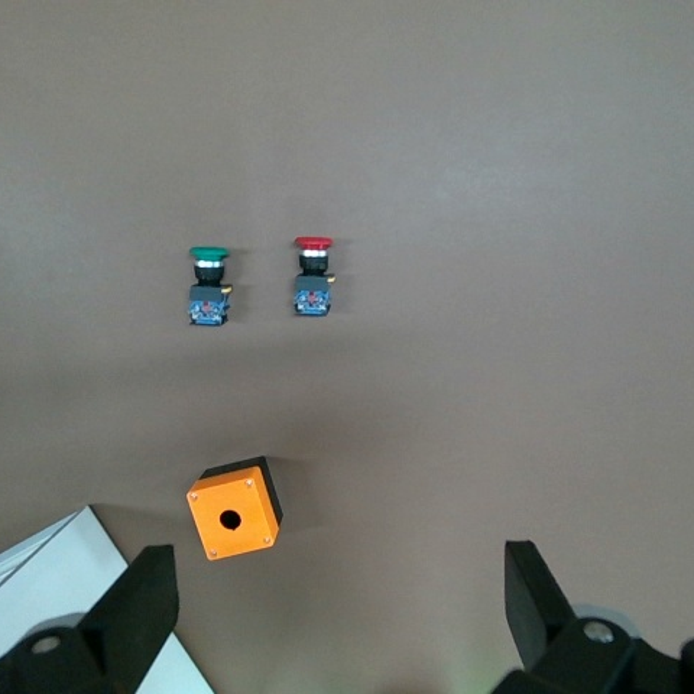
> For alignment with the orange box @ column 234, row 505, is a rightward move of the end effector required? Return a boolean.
false
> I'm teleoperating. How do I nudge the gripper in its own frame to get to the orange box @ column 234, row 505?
13.1 cm to the left / 14.5 cm down / 39.1 cm forward
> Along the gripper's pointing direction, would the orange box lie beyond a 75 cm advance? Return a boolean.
false
